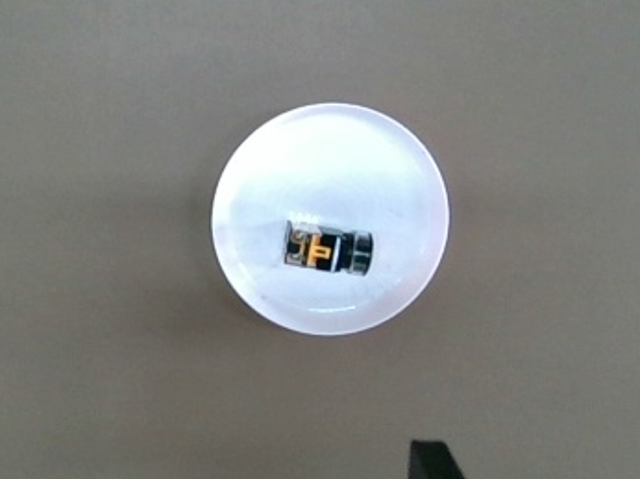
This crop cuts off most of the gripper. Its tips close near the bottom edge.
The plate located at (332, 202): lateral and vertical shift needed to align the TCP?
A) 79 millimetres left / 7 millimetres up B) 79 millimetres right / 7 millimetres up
B) 79 millimetres right / 7 millimetres up
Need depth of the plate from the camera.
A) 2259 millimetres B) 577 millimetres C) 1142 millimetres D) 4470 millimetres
B) 577 millimetres
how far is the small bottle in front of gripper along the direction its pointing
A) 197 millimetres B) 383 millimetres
B) 383 millimetres
